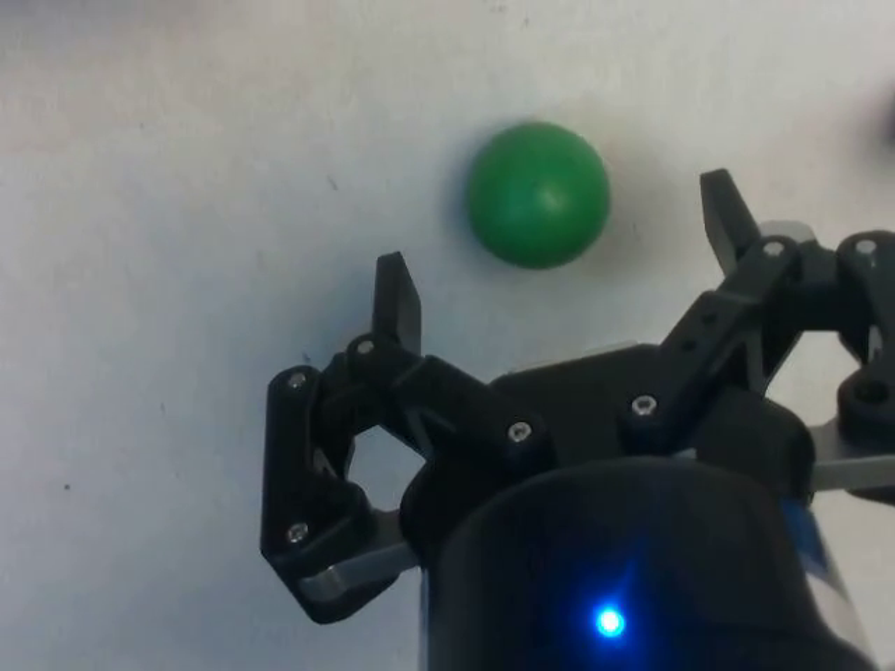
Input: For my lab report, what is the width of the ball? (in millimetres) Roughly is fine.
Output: 43
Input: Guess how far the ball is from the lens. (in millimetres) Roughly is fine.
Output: 238
